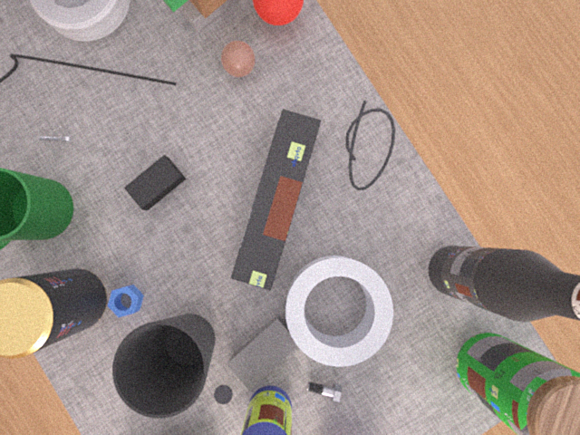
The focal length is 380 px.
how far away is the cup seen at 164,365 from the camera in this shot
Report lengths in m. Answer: 0.427 m
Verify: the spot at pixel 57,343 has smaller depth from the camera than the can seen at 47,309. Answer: no
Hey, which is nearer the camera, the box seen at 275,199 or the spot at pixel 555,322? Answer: the box seen at 275,199
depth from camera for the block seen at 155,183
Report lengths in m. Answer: 0.441 m
